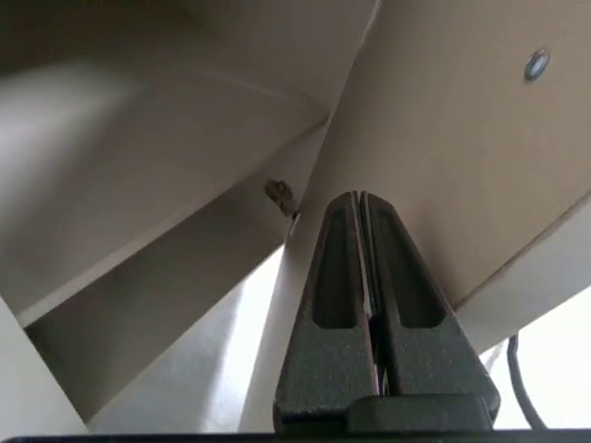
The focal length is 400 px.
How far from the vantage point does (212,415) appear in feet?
2.107

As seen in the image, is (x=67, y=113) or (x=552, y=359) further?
(x=552, y=359)

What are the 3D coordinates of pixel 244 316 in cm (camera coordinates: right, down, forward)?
(-9.3, 17.5, 75.1)

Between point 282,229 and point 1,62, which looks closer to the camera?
point 1,62

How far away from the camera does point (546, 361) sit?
857 mm

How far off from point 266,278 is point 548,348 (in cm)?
67.3

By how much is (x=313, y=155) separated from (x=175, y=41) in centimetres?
21.7

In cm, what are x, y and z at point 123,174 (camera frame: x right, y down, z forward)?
(-14.9, -4.1, 36.6)

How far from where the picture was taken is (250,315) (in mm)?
754

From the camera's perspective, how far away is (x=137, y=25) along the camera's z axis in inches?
20.10

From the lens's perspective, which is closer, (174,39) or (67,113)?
(67,113)

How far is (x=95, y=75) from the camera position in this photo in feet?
1.435

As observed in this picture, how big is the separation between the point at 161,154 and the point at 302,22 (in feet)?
0.699

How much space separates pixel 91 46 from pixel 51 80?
0.248ft

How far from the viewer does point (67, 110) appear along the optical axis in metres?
0.398

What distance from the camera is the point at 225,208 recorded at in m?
0.698

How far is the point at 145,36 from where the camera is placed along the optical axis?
0.499 metres

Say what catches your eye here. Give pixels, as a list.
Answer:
- shelf (122,295)
